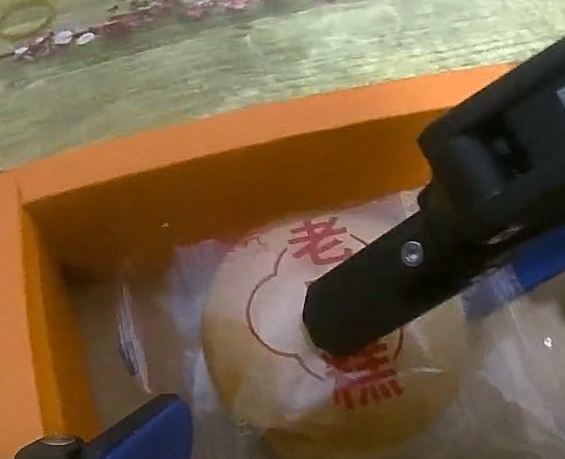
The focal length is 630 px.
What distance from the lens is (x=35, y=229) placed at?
172 mm

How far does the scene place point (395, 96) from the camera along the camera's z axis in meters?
0.19

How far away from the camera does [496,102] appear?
81 millimetres

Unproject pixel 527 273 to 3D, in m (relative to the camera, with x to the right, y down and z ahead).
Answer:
(0.071, 0.013, 0.175)

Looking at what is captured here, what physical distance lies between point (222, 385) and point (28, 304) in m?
0.05

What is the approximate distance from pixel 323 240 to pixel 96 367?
8.5 cm

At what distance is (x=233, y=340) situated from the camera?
0.15 metres

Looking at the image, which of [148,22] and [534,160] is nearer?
[534,160]

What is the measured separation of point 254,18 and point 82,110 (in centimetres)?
9.1

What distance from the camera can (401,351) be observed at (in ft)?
0.49

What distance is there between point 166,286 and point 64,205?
0.147 feet

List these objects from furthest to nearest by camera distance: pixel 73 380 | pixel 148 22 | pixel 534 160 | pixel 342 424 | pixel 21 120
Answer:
pixel 148 22
pixel 21 120
pixel 73 380
pixel 342 424
pixel 534 160

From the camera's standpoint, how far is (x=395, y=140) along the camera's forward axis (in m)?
0.19

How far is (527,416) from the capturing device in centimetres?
18.4

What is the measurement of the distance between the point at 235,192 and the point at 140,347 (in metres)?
0.06

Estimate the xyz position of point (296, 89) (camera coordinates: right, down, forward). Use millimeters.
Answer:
(5, -59, 263)

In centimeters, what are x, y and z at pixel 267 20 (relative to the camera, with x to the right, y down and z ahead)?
(-0.9, -9.7, 28.7)

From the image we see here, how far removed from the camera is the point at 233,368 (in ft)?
0.50

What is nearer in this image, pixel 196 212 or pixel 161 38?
pixel 196 212

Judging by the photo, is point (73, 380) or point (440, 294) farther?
point (73, 380)

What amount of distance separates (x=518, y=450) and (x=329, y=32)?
0.649ft

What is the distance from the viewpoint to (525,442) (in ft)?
0.59

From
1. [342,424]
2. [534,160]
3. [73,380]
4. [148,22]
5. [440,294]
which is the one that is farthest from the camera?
[148,22]
